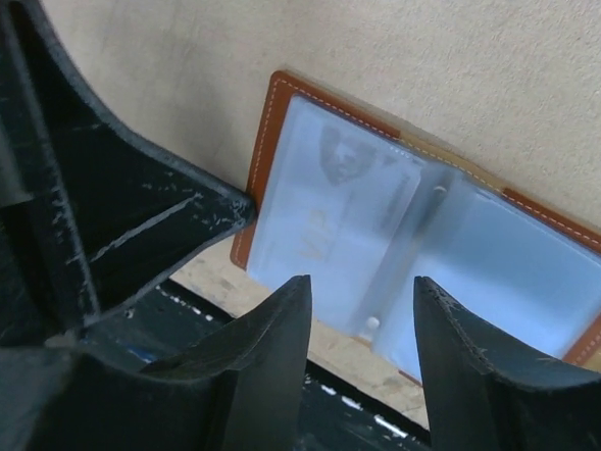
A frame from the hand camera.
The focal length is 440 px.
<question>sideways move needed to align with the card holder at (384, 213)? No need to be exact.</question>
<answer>Approximately 1 cm to the right.</answer>
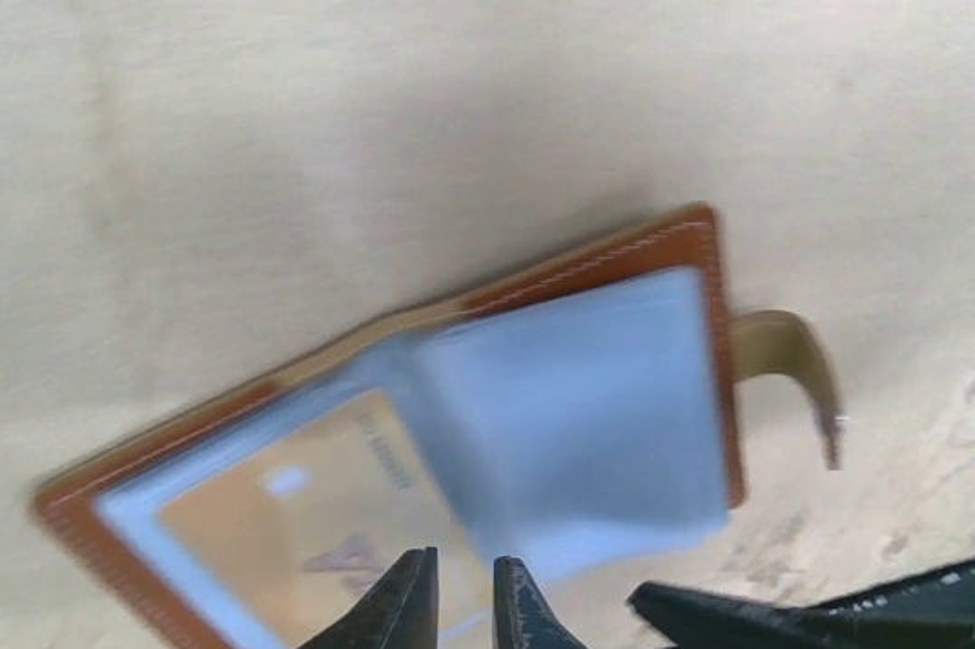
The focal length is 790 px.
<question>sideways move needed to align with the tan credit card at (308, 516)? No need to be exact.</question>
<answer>Approximately 4 cm to the left.</answer>
